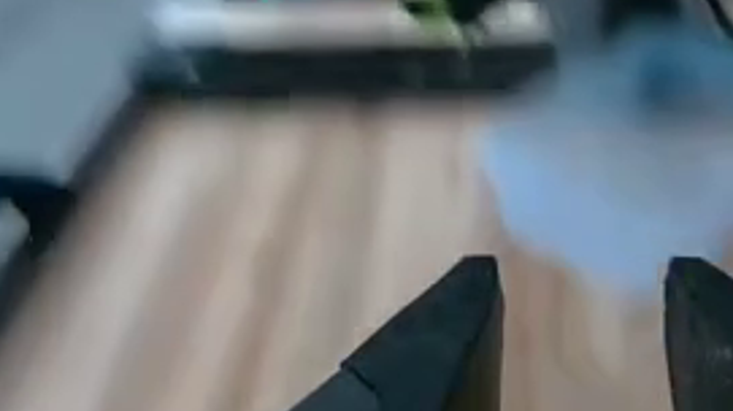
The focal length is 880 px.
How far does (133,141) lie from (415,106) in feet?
0.66

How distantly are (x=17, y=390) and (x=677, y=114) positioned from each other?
423mm

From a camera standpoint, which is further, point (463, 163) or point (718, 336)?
point (463, 163)

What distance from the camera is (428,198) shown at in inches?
21.83

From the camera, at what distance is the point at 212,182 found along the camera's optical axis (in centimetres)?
60.0

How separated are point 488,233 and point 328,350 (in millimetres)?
122

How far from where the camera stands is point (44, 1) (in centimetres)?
332.1

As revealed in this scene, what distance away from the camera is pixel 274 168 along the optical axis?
604mm

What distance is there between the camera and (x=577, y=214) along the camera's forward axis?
0.45 metres

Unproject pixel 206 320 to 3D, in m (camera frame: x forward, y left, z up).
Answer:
(0.491, 0.082, -0.060)

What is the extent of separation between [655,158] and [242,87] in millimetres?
309

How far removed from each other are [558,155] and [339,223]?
5.82 inches

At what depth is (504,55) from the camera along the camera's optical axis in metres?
0.67

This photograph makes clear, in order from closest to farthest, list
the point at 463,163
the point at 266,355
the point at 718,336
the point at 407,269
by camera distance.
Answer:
the point at 718,336, the point at 266,355, the point at 407,269, the point at 463,163

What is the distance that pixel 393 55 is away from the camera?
691 mm

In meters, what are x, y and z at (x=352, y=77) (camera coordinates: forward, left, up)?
(0.668, 0.008, 0.098)

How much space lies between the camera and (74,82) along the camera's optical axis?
2.76 meters

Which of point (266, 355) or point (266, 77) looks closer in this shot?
point (266, 355)

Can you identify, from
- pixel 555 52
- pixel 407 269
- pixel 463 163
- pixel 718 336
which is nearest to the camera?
pixel 718 336

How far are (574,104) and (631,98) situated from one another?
0.164 feet

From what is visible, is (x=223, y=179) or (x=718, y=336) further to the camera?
(x=223, y=179)

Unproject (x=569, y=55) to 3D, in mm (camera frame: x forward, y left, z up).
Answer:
(644, -154, 114)

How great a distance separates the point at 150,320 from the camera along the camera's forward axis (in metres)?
0.49
